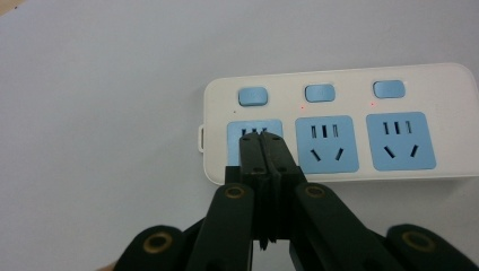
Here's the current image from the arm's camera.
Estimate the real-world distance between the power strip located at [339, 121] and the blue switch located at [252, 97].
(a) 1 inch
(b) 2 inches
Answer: b
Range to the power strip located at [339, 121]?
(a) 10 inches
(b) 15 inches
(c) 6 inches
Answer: c
